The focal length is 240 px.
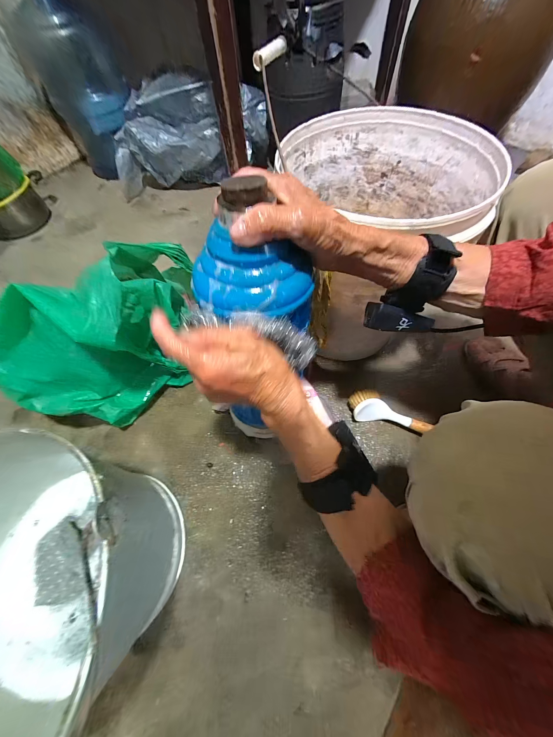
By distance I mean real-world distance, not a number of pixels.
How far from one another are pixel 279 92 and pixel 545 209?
0.872 meters

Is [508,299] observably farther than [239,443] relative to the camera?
No

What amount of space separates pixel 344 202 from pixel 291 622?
724mm

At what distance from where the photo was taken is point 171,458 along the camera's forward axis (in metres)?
0.468

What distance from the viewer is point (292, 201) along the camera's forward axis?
0.660 feet

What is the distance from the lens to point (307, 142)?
38.2 centimetres

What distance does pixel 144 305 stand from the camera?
396 mm

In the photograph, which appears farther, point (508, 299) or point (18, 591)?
point (18, 591)

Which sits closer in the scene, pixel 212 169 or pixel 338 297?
pixel 338 297

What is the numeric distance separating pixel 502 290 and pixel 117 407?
0.570m

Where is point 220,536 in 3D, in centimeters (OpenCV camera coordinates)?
(-9.4, 28.1, 40.7)

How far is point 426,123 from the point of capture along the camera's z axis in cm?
36.0

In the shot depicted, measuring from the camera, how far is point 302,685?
321 millimetres

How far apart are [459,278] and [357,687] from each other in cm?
50.7

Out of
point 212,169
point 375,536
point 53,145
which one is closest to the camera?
point 375,536

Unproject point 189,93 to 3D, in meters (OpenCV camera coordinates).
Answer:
(-0.282, -0.887, 0.784)

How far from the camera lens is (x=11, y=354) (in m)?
0.380

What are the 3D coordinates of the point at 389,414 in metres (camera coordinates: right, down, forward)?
(0.211, 0.085, 0.452)

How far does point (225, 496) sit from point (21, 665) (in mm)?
288

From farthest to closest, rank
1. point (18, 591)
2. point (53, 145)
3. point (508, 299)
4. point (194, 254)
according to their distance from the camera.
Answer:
point (53, 145) → point (194, 254) → point (18, 591) → point (508, 299)

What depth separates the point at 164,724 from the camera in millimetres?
317

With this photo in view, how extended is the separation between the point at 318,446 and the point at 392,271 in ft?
0.584

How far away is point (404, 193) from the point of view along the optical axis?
439 mm
